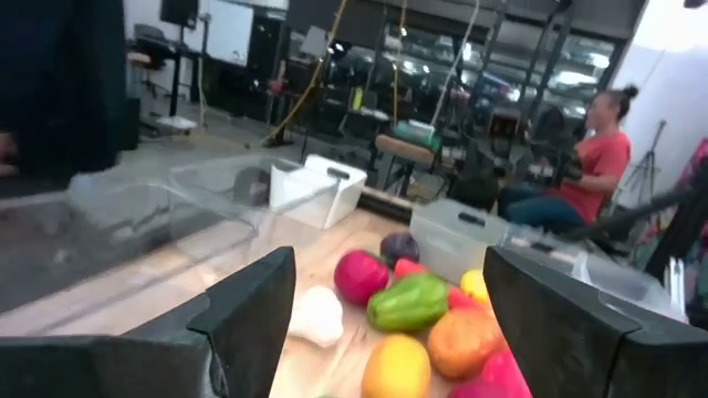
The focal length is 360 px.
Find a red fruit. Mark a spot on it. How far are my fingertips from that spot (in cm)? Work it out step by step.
Where the fingertips would meet: at (390, 265), depth ~ 11.0 cm
Red fruit: at (360, 271), depth ~ 42.7 cm
Forward = object depth - fingertip depth = 42.7 - 11.0 = 31.7 cm
Right of the fingertips ~ -0.7 cm
Down from the fingertips ~ 6.3 cm
Straight-line distance = sqrt(forward**2 + right**2 + down**2) = sqrt(31.7**2 + (-0.7)**2 + 6.3**2) = 32.3 cm
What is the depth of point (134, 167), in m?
2.943
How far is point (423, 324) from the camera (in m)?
0.409
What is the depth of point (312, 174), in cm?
61.4
